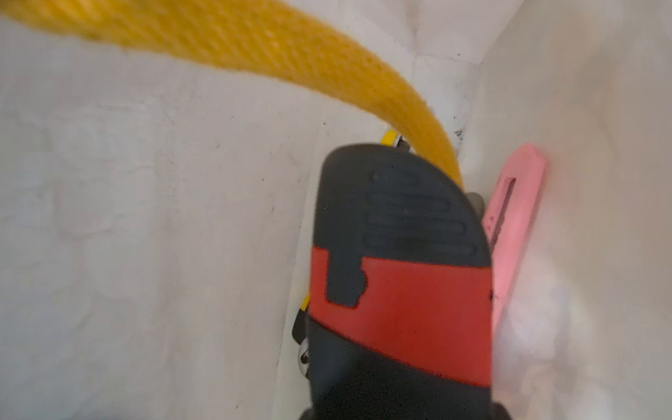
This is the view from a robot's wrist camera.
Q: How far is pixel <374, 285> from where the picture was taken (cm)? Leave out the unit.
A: 7.8
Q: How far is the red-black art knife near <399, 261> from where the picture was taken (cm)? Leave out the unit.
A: 7.7
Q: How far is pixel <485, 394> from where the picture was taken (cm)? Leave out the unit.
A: 7.7
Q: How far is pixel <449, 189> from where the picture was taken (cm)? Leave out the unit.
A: 7.6
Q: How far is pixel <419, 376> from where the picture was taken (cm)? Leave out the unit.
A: 7.7
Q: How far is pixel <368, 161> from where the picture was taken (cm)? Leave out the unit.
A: 7.9
